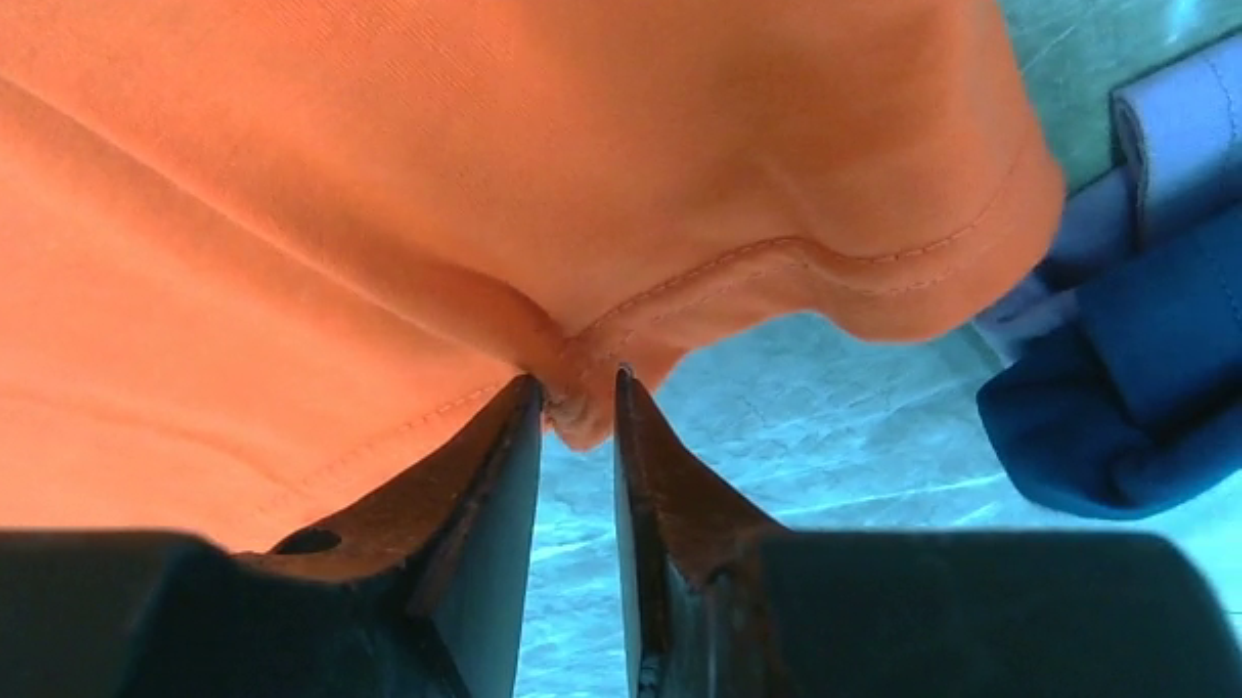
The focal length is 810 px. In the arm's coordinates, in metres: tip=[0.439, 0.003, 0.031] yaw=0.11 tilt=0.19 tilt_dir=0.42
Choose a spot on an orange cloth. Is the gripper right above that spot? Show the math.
Orange cloth: pixel (344, 117)
Where the gripper would land: (566, 346)
Gap right in the picture ≈ -0.029 m
Gap up in the picture ≈ 0.054 m
Picture right, in the arm's axes = (cos(yaw), sin(yaw)) = (cos(0.11), sin(0.11)) = (0.994, 0.110)
Picture up, in the arm's axes = (-sin(yaw), cos(yaw)) = (-0.110, 0.994)
Move = gap right * picture right + gap up * picture up = -0.029 * (0.994, 0.110) + 0.054 * (-0.110, 0.994) = (-0.035, 0.050) m
Goal = tip + move = (0.439, 0.003) + (-0.035, 0.050) = (0.404, 0.053) m
Distance to move = sqrt((-0.035)^2 + 0.050^2) = 0.061 m
Lined up (within 0.02 m)? 0.061 >= 0.02, so no
